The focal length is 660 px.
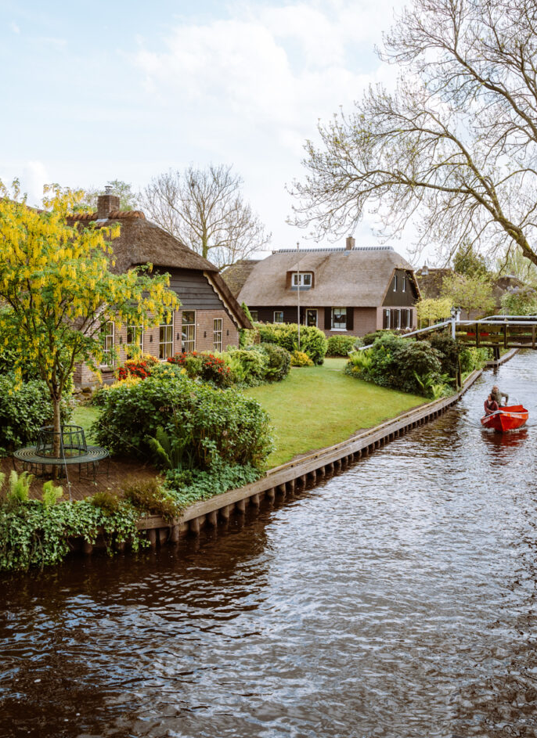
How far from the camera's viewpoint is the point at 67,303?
11513mm

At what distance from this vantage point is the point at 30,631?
821 cm

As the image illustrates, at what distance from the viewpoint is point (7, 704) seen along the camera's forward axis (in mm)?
6777

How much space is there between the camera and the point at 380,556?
11.0 meters

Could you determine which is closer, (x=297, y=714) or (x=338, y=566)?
(x=297, y=714)

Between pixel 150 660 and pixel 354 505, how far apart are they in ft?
22.6

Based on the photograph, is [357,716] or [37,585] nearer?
[357,716]

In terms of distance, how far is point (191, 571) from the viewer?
10248 millimetres

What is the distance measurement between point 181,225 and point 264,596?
3828 cm

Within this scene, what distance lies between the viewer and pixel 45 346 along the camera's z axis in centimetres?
1139

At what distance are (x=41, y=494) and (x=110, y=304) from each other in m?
3.40

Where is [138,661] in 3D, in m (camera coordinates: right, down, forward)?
(-1.51, 3.40, 7.69)

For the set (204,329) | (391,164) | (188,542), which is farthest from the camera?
(204,329)

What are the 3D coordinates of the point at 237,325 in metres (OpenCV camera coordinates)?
(-1.38, -1.96, 29.26)

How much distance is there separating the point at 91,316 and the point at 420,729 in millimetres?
8259

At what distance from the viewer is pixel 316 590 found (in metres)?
9.66

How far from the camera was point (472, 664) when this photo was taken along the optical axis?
771 centimetres

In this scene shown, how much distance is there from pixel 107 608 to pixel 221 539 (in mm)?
3030

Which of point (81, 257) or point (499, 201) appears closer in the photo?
point (81, 257)

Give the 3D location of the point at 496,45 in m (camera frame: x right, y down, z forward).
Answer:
(7.64, -10.83, 21.76)

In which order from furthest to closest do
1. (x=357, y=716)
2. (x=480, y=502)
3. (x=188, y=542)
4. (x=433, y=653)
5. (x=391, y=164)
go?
(x=391, y=164) > (x=480, y=502) > (x=188, y=542) > (x=433, y=653) > (x=357, y=716)

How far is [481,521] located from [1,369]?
1036 cm

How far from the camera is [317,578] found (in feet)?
33.0
